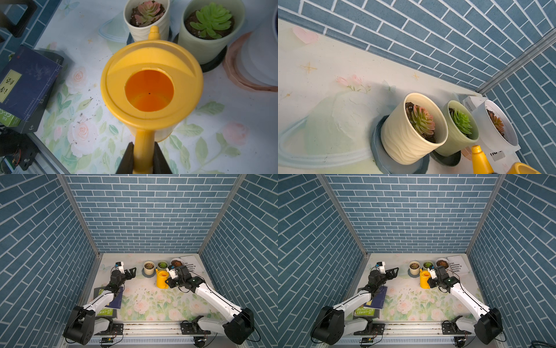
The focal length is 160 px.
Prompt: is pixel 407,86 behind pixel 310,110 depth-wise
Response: yes

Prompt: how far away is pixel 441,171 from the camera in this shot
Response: ~396 millimeters

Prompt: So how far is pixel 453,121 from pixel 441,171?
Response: ~122 millimeters

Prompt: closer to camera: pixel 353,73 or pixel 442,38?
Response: pixel 353,73

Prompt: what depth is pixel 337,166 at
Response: ~261 millimeters

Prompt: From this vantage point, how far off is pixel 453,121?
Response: ~364 millimeters

